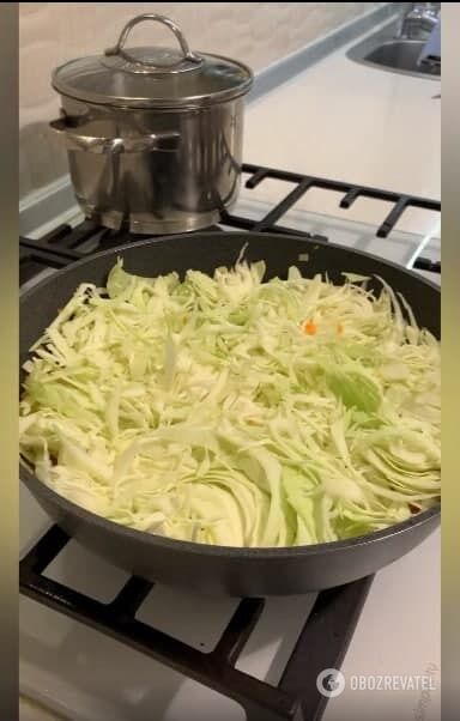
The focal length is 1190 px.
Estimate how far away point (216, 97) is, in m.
1.10
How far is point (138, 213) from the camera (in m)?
1.14
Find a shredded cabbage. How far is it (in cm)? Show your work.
Pixel: (236, 405)
Opposite edges: (24, 394), (437, 419)
Size in the image = √((437 − 24)² + (419 − 394)²) = 414 px
True size ≈ 31.2 cm
Depth = focal length × true size / size in the image = 1190 × 31.2 / 414 = 89.7 cm
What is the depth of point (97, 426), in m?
0.88
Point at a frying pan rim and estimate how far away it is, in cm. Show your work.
Pixel: (217, 547)
Opposite edges: (134, 246), (278, 555)
Size in the image = √((278 − 134)² + (555 − 246)²) = 341 px
True size ≈ 20.7 cm
Depth = focal length × true size / size in the image = 1190 × 20.7 / 341 = 72.2 cm
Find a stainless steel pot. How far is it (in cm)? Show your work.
Pixel: (153, 133)
Opposite edges: (120, 35), (187, 229)
Size in the image = √((187 − 120)² + (229 − 35)²) = 205 px
True size ≈ 19.3 cm
Depth = focal length × true size / size in the image = 1190 × 19.3 / 205 = 112.0 cm
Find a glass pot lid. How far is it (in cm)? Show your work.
Pixel: (152, 76)
Opposite edges: (54, 73), (250, 76)
Size in the image = √((250 − 54)² + (76 − 73)²) = 196 px
True size ≈ 18.5 cm
Depth = focal length × true size / size in the image = 1190 × 18.5 / 196 = 112.3 cm
